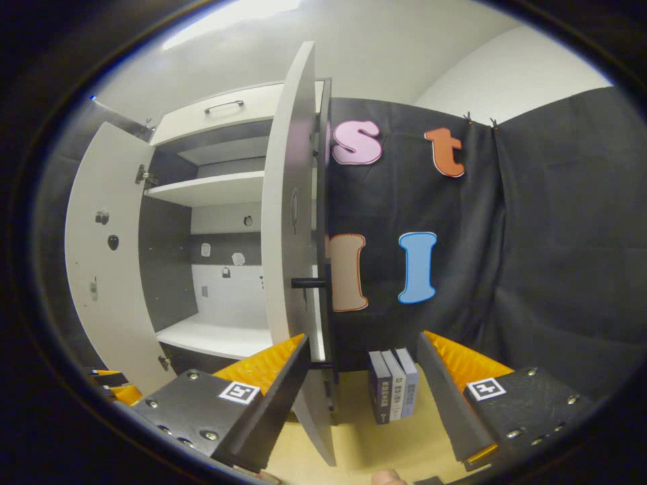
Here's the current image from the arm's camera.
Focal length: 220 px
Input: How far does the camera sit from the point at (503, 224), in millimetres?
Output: 679mm or so.
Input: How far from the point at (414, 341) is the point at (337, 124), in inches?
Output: Straight line: 41.1in.
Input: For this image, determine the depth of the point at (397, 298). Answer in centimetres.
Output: It's about 74.2cm away.
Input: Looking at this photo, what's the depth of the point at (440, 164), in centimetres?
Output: That's 71.0cm.
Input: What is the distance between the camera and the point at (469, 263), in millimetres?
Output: Its depth is about 695mm.
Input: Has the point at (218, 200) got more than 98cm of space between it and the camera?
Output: No.
